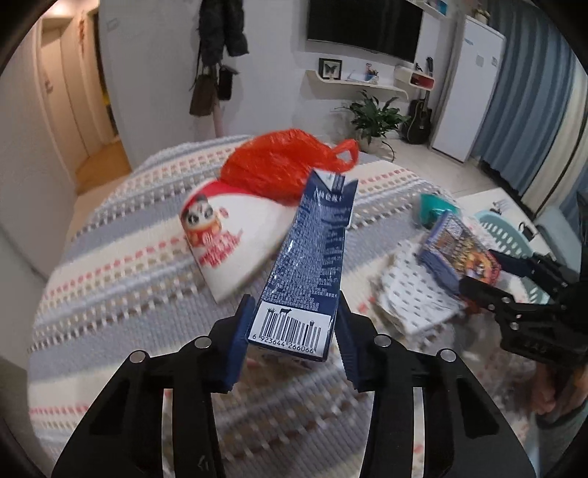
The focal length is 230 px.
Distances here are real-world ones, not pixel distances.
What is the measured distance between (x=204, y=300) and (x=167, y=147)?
5.251 ft

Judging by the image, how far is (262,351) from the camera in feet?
0.45

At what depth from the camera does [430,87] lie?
4.850ft

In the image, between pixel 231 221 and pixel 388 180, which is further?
pixel 388 180

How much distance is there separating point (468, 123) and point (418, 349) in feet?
8.39

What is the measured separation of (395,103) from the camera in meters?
1.70

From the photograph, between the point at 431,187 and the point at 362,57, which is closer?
the point at 431,187

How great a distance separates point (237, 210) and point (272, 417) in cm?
14.6

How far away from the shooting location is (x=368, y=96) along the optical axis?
1.51m

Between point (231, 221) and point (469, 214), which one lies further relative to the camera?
point (469, 214)

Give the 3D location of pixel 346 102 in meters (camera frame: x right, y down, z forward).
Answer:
(0.427, -1.159, 1.575)

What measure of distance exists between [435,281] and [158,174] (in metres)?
0.33

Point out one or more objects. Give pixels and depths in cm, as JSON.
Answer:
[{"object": "blue-and-white milk carton", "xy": [312, 257], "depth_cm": 12.3}, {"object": "box", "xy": [456, 250], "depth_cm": 16.7}]

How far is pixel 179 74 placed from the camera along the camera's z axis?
970mm

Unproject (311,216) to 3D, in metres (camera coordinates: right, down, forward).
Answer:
(0.011, -0.017, 0.143)

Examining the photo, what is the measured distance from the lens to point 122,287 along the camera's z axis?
5.93 inches

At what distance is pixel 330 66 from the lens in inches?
50.00

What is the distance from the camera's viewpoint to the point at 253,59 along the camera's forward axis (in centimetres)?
108.1
